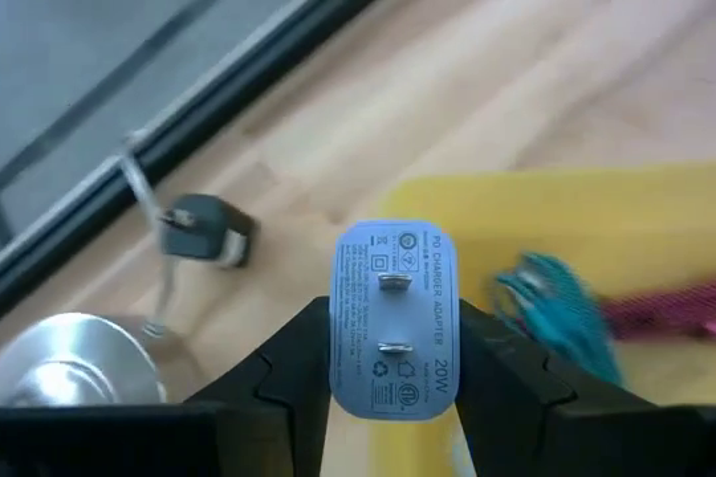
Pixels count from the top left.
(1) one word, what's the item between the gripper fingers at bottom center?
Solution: Charger
(2) Let me know the depth of the white plug-in power adapter @ x=394, y=322. Measure in cm. A rough figure will do.
Solution: 9 centimeters
(3) In the real world, how long is the white plug-in power adapter @ x=394, y=322 (cm)? A rough figure will do.
Solution: 4 centimeters
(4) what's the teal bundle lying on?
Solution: The teal bundle is on the yellow surface.
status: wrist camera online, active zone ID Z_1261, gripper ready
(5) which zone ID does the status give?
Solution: Z_1261
(6) More than 5 centimeters wide: is that true of the white plug-in power adapter @ x=394, y=322? (Y/N)
Solution: N
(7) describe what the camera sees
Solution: A gripper holds a white charger above a wooden surface, with a black plug, a shiny round metal object and a yellow area with teal and dark pink bundles around it.
